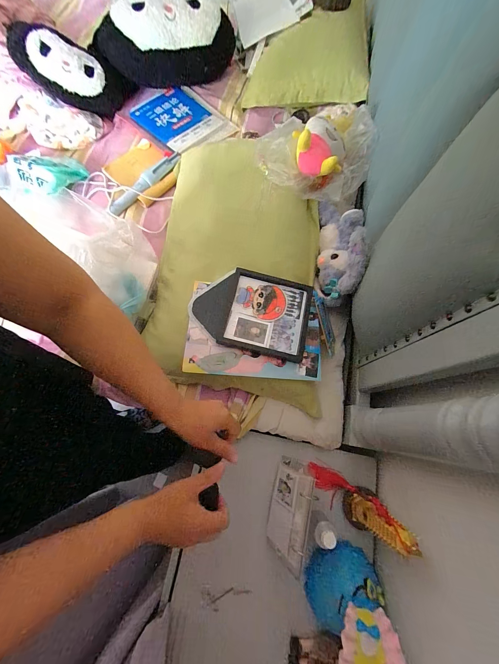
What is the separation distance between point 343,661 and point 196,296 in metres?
0.602

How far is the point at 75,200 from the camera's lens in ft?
1.712

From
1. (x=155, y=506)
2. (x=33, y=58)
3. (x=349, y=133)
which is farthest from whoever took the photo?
(x=33, y=58)

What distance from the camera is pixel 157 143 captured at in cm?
80.5

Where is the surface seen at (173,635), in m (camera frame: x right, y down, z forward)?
(-0.141, 0.564, 0.482)

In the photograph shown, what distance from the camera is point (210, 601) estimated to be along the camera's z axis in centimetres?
49.3

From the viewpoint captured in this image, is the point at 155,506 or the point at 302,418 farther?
the point at 302,418

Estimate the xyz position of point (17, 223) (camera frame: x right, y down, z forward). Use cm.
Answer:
(-21.2, -9.9, 23.7)

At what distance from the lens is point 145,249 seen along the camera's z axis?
0.554 metres

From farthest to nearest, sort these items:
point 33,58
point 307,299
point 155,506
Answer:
point 33,58 > point 307,299 > point 155,506

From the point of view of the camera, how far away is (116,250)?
0.563 meters

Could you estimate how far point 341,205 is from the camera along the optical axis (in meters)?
0.602

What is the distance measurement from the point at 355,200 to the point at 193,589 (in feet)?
2.881

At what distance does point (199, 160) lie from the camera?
715 millimetres

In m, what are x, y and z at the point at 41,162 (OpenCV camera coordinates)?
(-0.578, -0.470, 0.722)

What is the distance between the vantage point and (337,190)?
591 mm

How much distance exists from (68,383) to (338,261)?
59.3 cm

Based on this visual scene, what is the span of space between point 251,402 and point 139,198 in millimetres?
631

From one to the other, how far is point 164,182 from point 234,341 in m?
0.557

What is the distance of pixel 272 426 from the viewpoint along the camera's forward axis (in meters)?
0.568

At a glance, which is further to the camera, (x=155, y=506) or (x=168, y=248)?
(x=168, y=248)

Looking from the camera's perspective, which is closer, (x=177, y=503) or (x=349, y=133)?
(x=177, y=503)

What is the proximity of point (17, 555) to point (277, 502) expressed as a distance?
39.7cm
